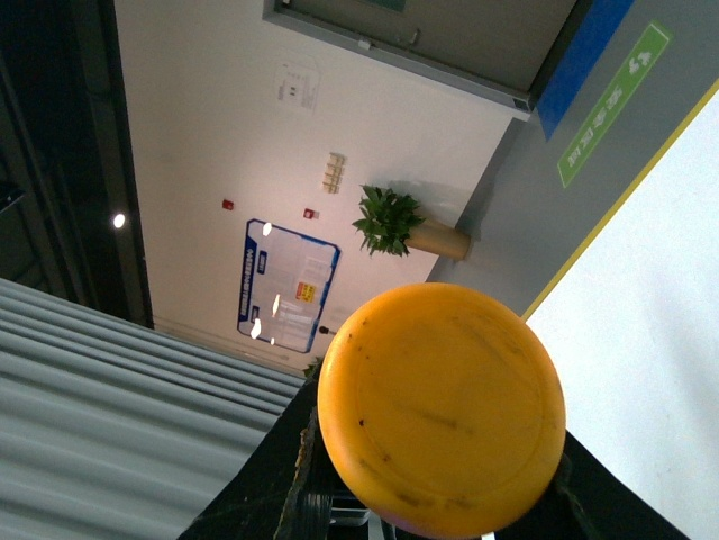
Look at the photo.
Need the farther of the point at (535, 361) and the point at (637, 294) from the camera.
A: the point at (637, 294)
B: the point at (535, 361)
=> A
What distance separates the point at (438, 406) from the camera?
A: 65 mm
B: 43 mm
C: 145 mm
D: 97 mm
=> A
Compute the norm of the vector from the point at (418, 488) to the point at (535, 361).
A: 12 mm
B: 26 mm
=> B
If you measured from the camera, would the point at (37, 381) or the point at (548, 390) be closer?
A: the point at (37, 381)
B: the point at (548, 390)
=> B
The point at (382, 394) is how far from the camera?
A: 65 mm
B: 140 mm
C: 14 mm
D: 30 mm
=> A
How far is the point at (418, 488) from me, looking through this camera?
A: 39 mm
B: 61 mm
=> B
